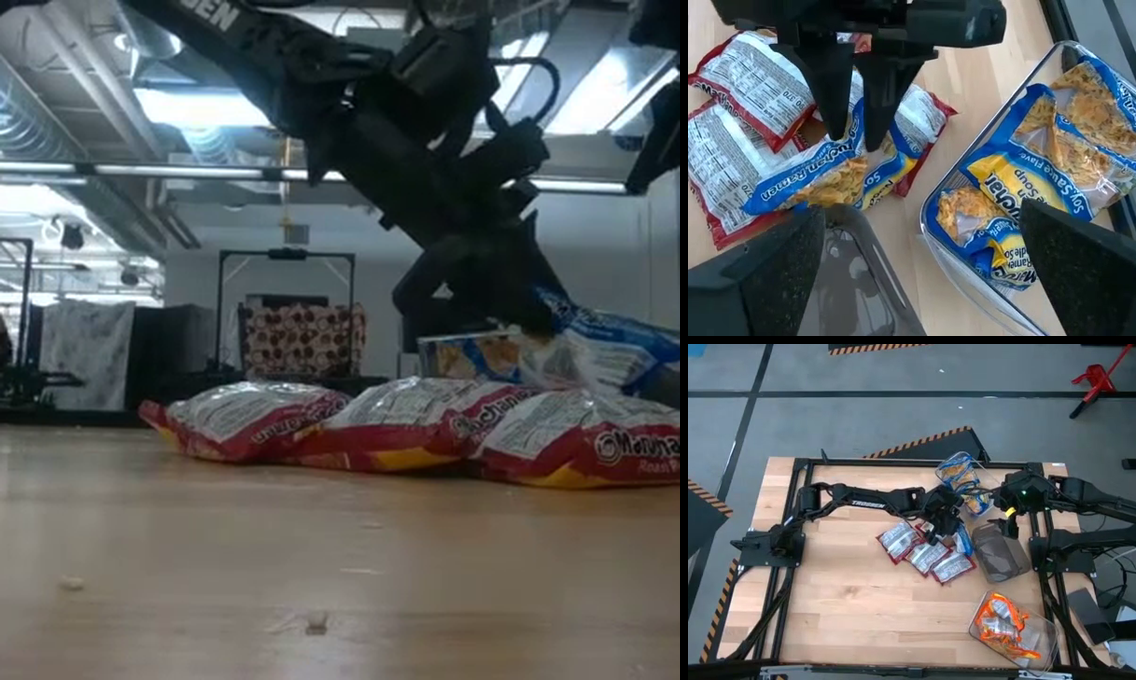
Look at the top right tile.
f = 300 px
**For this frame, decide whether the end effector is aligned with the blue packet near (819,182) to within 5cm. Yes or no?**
No.

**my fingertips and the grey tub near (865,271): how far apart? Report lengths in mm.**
Approximately 204mm.

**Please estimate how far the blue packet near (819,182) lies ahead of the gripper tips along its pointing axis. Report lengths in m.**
Approximately 0.123m.

